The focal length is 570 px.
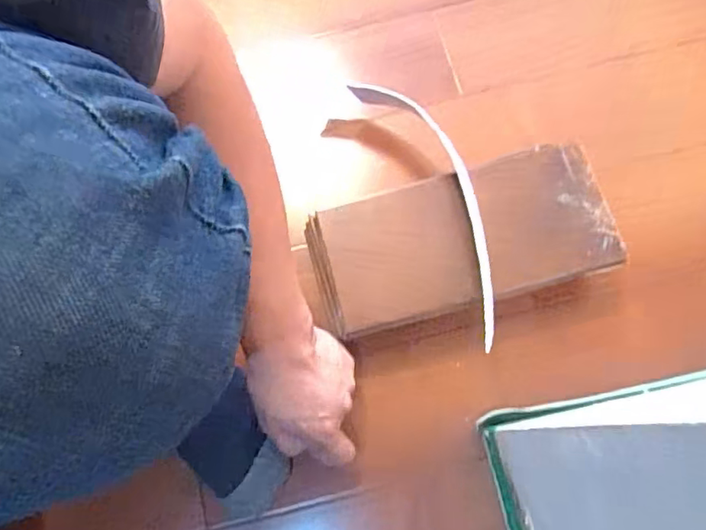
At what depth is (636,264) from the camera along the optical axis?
614mm

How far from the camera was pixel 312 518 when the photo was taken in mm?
538

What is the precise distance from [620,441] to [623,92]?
1.262 ft

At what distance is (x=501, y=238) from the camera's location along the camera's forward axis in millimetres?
542

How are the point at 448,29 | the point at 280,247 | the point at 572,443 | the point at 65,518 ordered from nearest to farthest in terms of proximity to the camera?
the point at 280,247
the point at 65,518
the point at 572,443
the point at 448,29

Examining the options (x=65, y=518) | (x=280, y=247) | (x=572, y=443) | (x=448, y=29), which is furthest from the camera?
(x=448, y=29)

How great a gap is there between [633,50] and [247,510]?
0.655 m

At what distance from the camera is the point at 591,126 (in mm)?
641

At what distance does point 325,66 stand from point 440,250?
26.8 cm

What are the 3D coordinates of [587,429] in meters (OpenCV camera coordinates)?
(0.245, 0.172, 0.600)

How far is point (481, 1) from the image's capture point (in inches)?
27.73

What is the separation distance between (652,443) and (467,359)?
0.212 metres

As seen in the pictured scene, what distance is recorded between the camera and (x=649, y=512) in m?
0.575

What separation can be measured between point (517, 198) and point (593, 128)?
16.3 cm

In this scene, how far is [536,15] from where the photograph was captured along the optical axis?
0.694 m

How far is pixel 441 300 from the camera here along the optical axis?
52.6 cm

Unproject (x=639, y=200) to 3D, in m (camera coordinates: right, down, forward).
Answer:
(0.310, -0.070, 0.621)

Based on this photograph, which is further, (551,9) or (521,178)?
(551,9)

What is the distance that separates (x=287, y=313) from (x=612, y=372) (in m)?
0.345

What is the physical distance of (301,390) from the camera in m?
0.486

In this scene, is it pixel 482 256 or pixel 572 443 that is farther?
pixel 572 443

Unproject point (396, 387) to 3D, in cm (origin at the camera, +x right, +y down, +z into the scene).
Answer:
(4.2, 11.9, 55.9)
